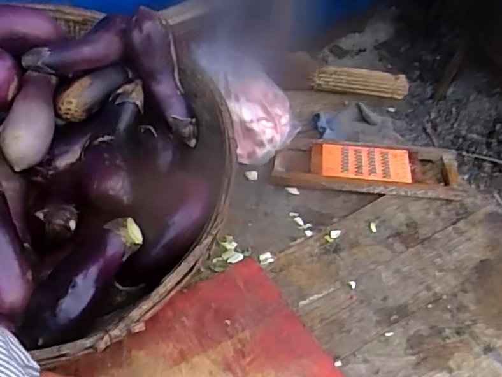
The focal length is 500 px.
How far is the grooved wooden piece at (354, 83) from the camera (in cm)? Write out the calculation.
Edge pixels: (312, 76), (409, 87)
Physical size ≈ 17.1 cm
Size in the image = √((409 - 312)² + (87 - 76)²) = 98 px
Depth = focal length · physical size / size in the image = 500 · 17.1 / 98 = 87.2 cm
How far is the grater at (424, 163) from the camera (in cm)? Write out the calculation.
Edge pixels: (274, 160), (459, 176)
Physical size ≈ 27.2 cm
Size in the image = √((459 - 274)² + (176 - 160)²) = 186 px
Depth = focal length · physical size / size in the image = 500 · 27.2 / 186 = 73.1 cm
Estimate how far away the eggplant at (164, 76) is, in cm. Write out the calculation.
Edge pixels: (147, 7), (183, 141)
Physical size ≈ 18.3 cm
Size in the image = √((183 - 147)² + (141 - 7)²) = 139 px
Depth = focal length · physical size / size in the image = 500 · 18.3 / 139 = 65.8 cm
